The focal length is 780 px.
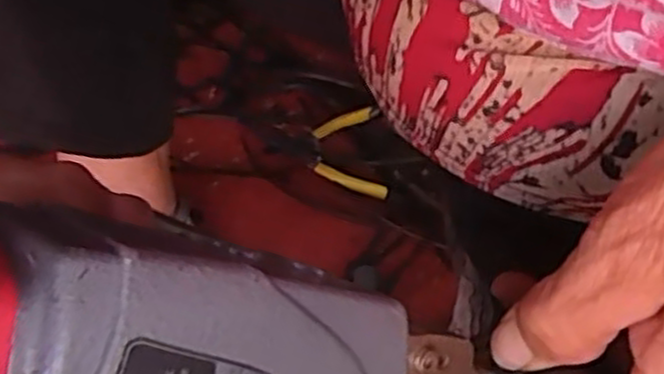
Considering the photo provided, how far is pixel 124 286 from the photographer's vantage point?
12.6 cm

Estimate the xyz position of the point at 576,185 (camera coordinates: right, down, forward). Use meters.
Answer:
(0.087, -0.001, 0.276)

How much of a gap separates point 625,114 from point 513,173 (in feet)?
0.155

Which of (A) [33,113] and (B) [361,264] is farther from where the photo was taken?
(B) [361,264]

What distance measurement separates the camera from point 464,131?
29.3cm

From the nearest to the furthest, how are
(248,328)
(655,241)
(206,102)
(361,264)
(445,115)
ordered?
(248,328) → (655,241) → (445,115) → (361,264) → (206,102)

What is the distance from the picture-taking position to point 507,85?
10.77 inches

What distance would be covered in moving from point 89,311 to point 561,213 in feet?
0.688

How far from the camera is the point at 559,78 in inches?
10.35

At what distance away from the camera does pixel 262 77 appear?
0.907 metres

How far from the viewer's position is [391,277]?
2.321 ft

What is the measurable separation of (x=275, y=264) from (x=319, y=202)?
2.069 feet

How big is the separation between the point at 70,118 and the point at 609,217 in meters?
0.506

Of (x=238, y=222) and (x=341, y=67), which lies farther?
(x=341, y=67)

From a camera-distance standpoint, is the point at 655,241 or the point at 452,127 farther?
the point at 452,127

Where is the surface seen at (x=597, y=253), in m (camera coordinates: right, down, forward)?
(0.068, 0.017, 0.199)

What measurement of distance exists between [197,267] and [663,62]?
5.75 inches

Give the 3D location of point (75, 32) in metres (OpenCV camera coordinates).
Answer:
(-0.199, -0.120, 0.599)

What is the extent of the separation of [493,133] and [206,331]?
0.175m

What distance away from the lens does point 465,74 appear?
0.930 feet

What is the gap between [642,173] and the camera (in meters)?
0.201

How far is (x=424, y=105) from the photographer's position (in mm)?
304

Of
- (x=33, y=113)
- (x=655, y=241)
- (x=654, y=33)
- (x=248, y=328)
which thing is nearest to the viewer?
(x=248, y=328)
